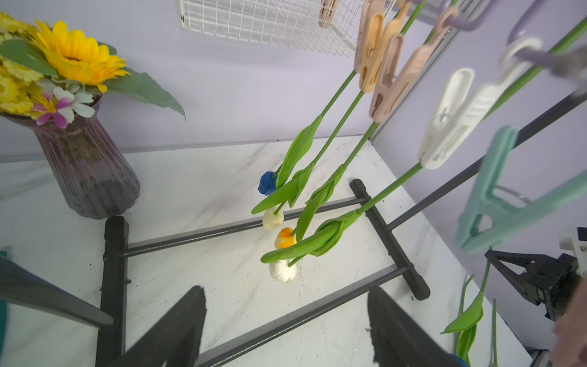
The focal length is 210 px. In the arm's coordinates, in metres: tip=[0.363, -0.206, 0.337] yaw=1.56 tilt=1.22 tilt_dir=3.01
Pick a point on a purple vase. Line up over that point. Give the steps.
Purple vase: pixel (92, 171)
Spot straight below the gripper: (225, 353)
Error right in the image ≈ -0.239 m
Error up in the image ≈ 0.187 m
Image right, in the arm's axes = (cos(yaw), sin(yaw)) = (cos(1.56), sin(1.56)) = (0.011, 1.000)
Image up, in the arm's axes = (-sin(yaw), cos(yaw)) = (-1.000, 0.011)
Move = error right × image right + error up × image up = -0.239 × (0.011, 1.000) + 0.187 × (-1.000, 0.011) = (-0.190, -0.237) m
Target = tip + move = (0.363, -0.206) + (-0.190, -0.237) = (0.173, -0.443) m
Distance to move = √((-0.190)² + (-0.237)²) = 0.304 m
Lined up before the move (within 0.02 m)? 0.304 ≥ 0.02, so no
